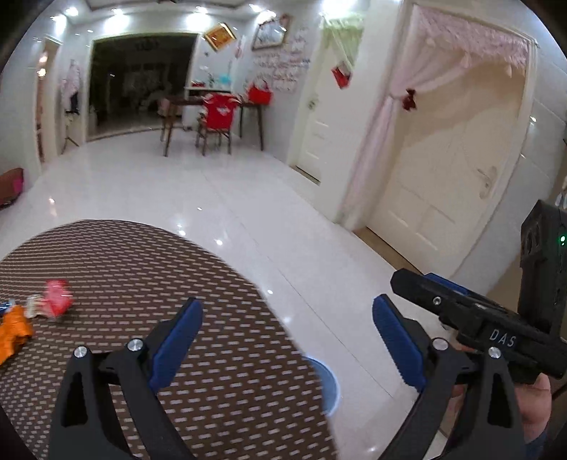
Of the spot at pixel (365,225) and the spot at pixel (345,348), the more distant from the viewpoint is the spot at pixel (365,225).
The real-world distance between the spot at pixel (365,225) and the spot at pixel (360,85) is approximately 1.2m.
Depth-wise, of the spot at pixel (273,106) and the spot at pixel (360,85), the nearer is the spot at pixel (360,85).
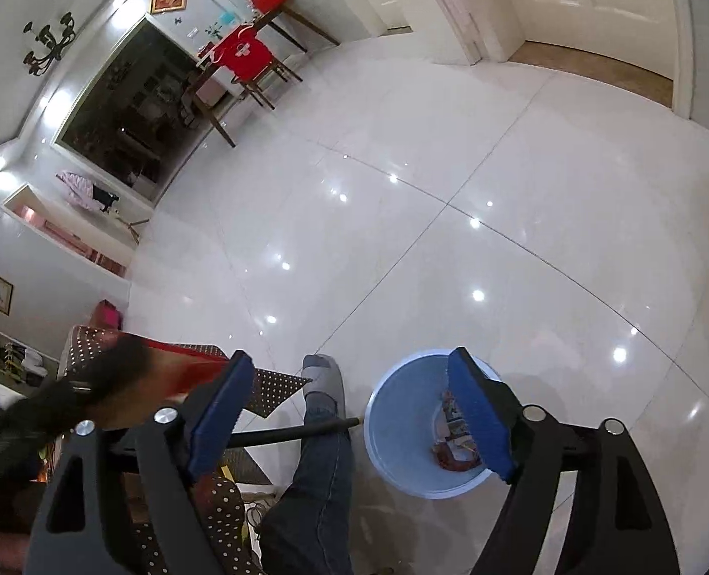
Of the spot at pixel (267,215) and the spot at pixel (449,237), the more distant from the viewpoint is the spot at pixel (267,215).
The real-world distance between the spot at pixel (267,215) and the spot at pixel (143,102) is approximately 4.4m.
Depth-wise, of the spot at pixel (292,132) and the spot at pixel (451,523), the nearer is the spot at pixel (451,523).
